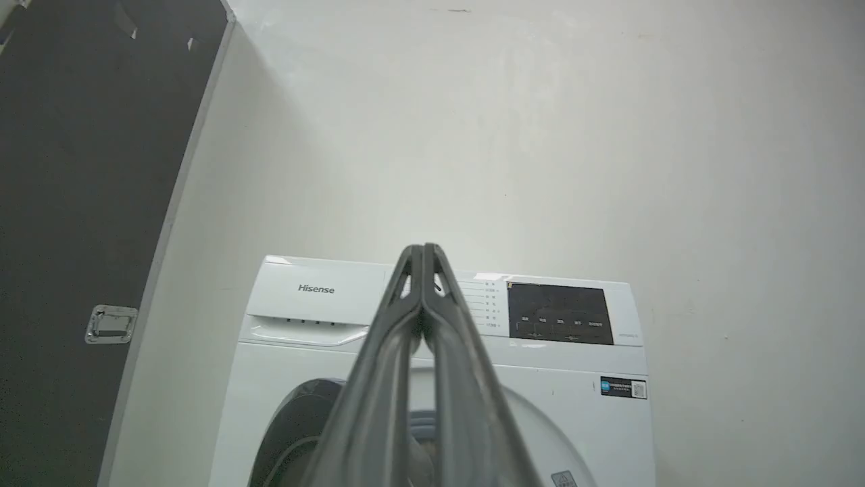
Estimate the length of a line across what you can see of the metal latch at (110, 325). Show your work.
Physical size ≈ 11.3 cm
Edges: (109, 344), (113, 305)
Size in pixels = √((113 - 109)² + (344 - 305)²) = 39 px
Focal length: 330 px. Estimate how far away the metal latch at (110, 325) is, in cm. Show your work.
Distance = focal length · physical size / size in pixels = 330 · 11.3 / 39 = 95.6 cm
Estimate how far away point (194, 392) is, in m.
0.951
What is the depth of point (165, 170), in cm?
101.8
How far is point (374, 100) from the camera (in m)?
1.211
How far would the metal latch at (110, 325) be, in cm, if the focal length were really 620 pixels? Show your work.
Distance = focal length · physical size / size in pixels = 620 · 11.3 / 39 = 179.6 cm
